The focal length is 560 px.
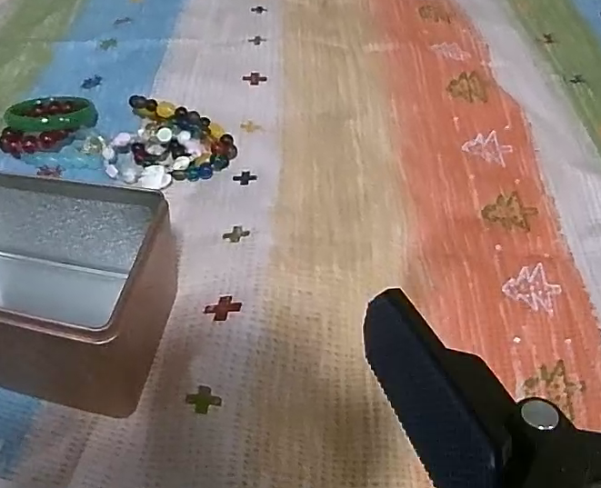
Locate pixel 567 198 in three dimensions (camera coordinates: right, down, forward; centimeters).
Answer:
(20.4, -2.5, 38.8)

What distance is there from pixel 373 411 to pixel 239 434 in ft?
0.22

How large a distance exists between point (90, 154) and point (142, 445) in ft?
0.75

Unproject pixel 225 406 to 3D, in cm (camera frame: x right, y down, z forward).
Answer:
(-3.2, 7.7, 25.7)

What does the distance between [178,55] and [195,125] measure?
0.12 m

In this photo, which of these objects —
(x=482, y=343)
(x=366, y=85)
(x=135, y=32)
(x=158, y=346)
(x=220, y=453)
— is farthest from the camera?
(x=135, y=32)

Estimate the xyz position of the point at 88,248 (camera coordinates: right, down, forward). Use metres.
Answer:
(-0.119, 0.004, 0.302)

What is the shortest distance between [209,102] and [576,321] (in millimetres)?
317

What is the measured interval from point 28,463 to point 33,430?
20 mm

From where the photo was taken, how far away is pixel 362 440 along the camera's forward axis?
25.5cm

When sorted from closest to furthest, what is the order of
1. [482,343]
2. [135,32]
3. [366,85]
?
[482,343] < [366,85] < [135,32]

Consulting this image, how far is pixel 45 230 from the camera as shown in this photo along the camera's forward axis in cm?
29.9

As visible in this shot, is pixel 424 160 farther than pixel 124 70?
No

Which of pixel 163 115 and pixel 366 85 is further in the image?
pixel 366 85

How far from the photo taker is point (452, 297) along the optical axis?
32.4 cm

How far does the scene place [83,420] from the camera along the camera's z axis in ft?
0.81

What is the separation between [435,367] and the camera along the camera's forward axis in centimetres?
9.5

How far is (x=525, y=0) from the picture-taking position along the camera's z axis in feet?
2.00

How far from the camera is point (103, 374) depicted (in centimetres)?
22.7

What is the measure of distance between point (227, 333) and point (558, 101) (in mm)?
378

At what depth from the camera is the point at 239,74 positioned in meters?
0.45

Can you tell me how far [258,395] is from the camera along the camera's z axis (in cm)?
26.4

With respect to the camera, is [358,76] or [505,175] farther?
[358,76]
